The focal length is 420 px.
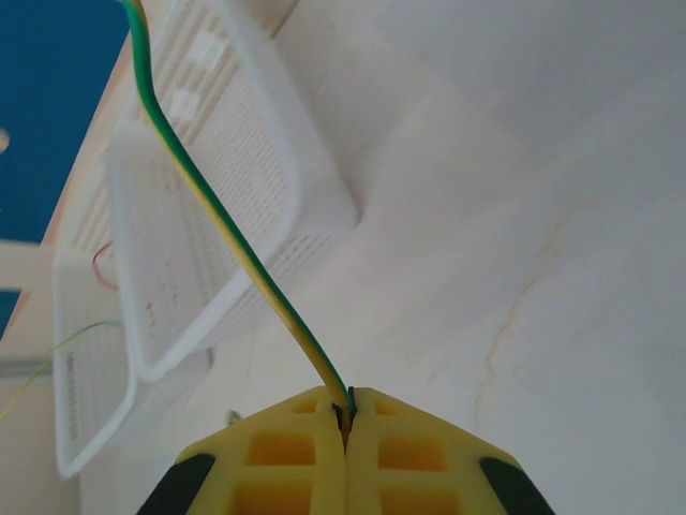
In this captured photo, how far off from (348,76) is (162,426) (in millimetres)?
496

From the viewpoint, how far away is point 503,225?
0.265 meters

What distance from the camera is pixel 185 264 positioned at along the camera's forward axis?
0.464m

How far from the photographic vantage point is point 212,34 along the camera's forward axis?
46.1cm

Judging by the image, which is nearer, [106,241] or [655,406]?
[655,406]

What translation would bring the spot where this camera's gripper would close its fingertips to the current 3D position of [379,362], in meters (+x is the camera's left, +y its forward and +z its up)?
(-0.028, 0.226, -0.046)

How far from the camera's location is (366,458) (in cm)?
6.4

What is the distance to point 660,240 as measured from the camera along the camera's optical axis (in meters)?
0.207

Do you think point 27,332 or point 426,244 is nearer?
point 426,244

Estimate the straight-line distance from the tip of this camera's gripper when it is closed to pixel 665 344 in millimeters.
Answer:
188

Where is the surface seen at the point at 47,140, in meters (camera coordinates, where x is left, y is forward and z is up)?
(0.363, 0.516, 0.145)

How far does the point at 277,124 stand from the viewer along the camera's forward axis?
0.267 metres

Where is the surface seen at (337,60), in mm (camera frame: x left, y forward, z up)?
(4, 395, 185)

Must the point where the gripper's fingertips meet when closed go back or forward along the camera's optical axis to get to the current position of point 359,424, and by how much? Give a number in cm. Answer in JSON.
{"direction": "back", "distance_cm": 2.0}

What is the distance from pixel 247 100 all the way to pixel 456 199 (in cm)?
31.0

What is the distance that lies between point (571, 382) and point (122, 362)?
600mm

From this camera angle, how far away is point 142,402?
410 millimetres

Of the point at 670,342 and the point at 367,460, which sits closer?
the point at 367,460

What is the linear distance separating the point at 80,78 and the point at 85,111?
44 millimetres

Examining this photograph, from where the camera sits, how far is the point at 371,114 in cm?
35.6

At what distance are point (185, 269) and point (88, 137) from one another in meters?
0.237

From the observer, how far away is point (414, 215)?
0.314 metres

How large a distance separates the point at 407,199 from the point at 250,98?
268mm

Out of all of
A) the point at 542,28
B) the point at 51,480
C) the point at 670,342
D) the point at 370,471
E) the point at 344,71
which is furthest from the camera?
the point at 51,480

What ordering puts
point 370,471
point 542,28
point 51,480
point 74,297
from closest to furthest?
point 370,471
point 542,28
point 74,297
point 51,480

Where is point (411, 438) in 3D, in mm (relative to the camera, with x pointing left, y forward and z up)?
(-12, 72, -31)

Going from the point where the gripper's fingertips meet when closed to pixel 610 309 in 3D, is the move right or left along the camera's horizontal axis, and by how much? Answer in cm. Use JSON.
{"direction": "right", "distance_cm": 14.0}
